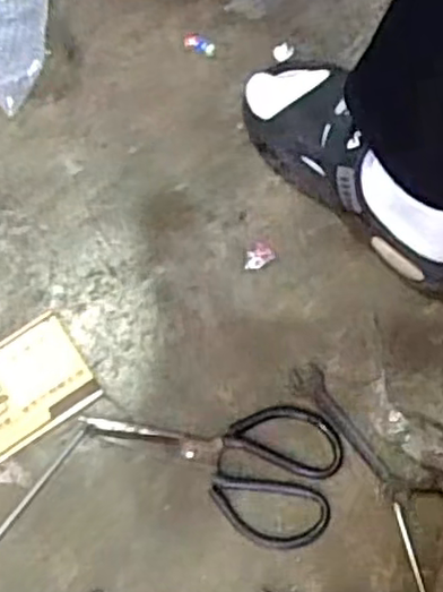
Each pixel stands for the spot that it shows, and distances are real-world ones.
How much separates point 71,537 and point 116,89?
42.4 centimetres

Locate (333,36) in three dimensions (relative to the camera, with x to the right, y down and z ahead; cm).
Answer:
(11.2, -25.8, 76.4)

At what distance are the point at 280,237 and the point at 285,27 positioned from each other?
21.9 centimetres

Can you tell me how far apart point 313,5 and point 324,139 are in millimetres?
194

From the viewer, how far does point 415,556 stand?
2.098 feet

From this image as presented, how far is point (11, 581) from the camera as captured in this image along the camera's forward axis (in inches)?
25.16

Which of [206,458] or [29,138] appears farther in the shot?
[29,138]

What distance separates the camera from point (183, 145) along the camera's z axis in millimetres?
744

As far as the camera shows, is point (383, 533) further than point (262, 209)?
No

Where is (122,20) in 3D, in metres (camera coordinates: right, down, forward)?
(-0.100, -0.276, 0.771)

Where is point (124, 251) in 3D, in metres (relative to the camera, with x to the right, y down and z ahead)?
(-0.091, -0.041, 0.715)

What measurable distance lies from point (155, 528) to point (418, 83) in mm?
420

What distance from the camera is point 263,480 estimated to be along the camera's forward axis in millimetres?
659

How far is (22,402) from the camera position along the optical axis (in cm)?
67.8

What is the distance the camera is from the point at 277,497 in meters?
0.655

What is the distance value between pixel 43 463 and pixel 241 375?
7.51 inches

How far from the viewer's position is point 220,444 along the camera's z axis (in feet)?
2.182

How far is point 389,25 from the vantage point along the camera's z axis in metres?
0.545

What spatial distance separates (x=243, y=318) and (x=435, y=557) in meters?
0.265

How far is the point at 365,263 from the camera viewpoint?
0.713 m
